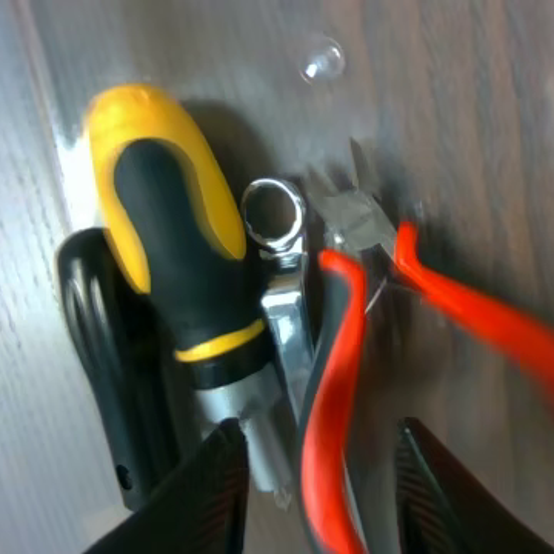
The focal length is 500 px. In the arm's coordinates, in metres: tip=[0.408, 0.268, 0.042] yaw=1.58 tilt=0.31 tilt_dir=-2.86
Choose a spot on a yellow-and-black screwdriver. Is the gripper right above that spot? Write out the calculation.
Yellow-and-black screwdriver: pixel (174, 225)
Spot straight below the gripper: (325, 417)
Gap right in the picture: about -0.035 m
Gap up in the picture: about 0.043 m
Picture right, in the arm's axes = (cos(yaw), sin(yaw)) = (cos(1.58), sin(1.58)) = (-0.009, 1.000)
Picture up, in the arm's axes = (-sin(yaw), cos(yaw)) = (-1.000, -0.009)
Move = gap right * picture right + gap up * picture up = -0.035 * (-0.009, 1.000) + 0.043 * (-1.000, -0.009) = (-0.043, -0.035) m
Target = tip + move = (0.408, 0.268) + (-0.043, -0.035) = (0.365, 0.233) m
Length of the move = sqrt((-0.043)^2 + (-0.035)^2) = 0.055 m
Lined up (within 0.02 m)? 0.055 >= 0.02, so no
